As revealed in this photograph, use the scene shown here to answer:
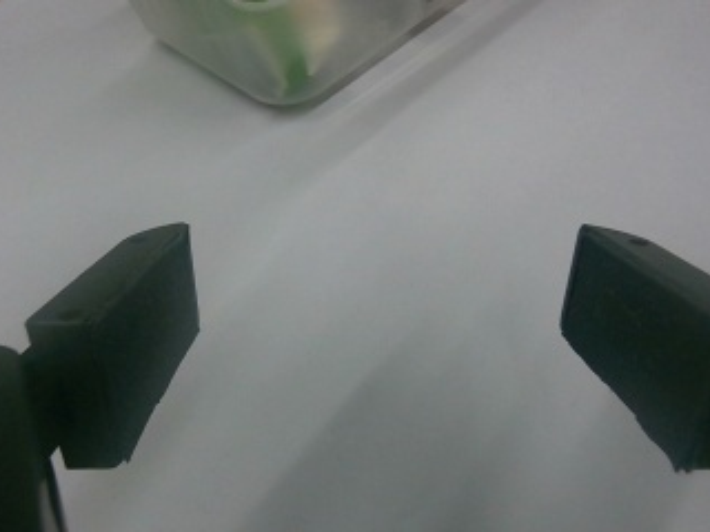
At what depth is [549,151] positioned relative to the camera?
0.593ft

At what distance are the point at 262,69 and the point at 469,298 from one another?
122 millimetres

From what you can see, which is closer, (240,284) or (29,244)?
(240,284)

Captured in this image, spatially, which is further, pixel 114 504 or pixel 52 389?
pixel 114 504

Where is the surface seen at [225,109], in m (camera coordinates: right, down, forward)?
(-0.060, -0.072, 0.222)

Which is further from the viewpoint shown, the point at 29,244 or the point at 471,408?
the point at 29,244

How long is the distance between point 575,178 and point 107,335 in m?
0.16

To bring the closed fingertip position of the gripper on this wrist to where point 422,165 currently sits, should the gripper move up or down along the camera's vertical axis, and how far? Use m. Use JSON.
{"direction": "up", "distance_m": 0.041}

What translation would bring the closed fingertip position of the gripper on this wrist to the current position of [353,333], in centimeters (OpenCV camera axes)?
(-0.9, 1.9, 3.6)

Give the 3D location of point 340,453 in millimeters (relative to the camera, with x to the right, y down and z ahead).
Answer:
(-4, 50, 127)

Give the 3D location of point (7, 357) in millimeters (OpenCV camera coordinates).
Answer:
(-47, 13, 65)

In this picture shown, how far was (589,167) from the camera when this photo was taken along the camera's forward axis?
0.571ft

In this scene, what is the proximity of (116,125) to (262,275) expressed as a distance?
0.12 meters

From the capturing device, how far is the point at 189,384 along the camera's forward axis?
0.473ft

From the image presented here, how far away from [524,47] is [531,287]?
12.9cm

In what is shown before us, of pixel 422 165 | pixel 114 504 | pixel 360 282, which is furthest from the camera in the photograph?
pixel 422 165

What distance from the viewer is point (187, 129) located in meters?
0.22

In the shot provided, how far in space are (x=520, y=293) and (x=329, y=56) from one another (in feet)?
0.40

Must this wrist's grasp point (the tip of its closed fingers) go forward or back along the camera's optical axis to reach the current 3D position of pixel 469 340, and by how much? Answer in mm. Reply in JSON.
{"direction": "forward", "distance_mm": 30}

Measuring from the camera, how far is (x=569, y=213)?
16.3 centimetres

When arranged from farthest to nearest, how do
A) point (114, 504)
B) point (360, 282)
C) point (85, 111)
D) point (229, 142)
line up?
1. point (85, 111)
2. point (229, 142)
3. point (360, 282)
4. point (114, 504)

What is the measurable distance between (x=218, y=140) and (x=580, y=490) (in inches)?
7.21

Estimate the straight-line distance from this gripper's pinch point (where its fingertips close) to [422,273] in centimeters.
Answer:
4.7

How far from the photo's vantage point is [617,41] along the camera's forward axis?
0.699ft

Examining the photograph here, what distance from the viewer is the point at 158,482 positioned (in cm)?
12.9

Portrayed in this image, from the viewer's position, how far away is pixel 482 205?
170mm

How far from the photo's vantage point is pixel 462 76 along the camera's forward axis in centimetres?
21.3
